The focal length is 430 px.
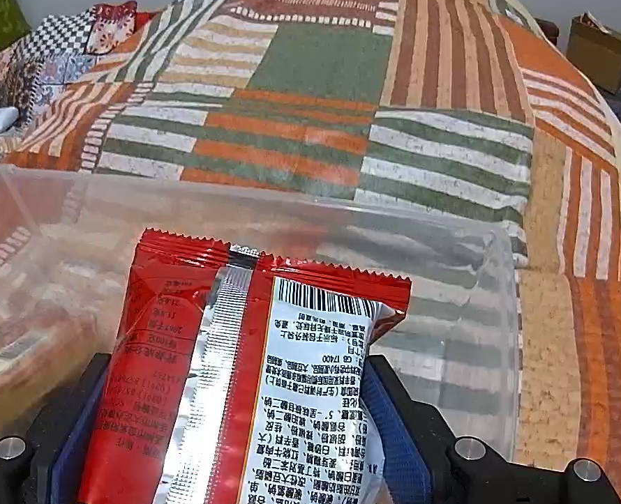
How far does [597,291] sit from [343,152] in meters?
0.19

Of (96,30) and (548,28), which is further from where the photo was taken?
(96,30)

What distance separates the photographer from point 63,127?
32.7 centimetres

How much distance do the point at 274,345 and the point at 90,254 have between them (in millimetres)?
190

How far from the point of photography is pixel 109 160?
30.2cm

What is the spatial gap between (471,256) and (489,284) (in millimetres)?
18

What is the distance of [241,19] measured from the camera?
384 millimetres

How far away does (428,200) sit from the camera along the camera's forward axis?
0.28 m

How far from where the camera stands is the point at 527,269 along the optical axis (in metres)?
0.25

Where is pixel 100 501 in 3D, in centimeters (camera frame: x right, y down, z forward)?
(-3.8, 4.8, 6.5)

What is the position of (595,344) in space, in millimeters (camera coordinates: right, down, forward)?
(157, 48, 192)

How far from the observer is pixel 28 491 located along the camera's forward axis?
5.7cm

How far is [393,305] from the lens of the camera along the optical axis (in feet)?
0.40

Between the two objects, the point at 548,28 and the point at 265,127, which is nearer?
the point at 265,127

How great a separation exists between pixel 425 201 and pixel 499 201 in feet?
0.18

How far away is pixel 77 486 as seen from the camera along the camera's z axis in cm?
6.7

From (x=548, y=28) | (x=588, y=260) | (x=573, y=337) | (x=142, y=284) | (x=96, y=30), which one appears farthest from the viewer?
(x=96, y=30)

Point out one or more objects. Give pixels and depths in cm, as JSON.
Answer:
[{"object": "red snack packet", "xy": [249, 423], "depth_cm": 8.4}]
